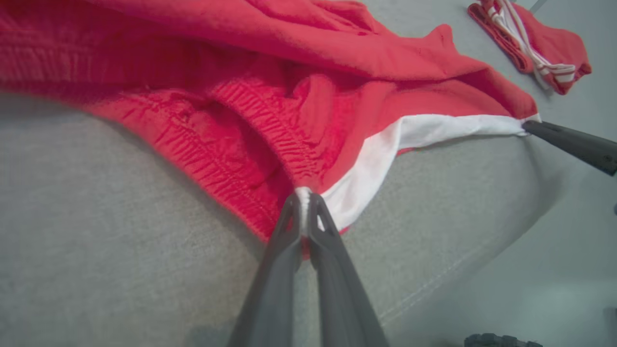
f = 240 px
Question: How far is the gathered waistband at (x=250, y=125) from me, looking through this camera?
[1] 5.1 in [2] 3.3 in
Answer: [1]

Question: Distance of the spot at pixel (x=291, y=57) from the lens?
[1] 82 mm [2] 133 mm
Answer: [2]

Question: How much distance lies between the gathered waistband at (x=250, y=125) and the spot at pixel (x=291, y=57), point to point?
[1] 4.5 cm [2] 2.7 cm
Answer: [1]

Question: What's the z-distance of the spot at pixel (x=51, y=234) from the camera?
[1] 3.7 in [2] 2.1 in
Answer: [1]

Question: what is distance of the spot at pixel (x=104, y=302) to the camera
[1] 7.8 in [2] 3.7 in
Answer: [2]

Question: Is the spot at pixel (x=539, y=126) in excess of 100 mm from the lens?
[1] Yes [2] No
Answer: [1]

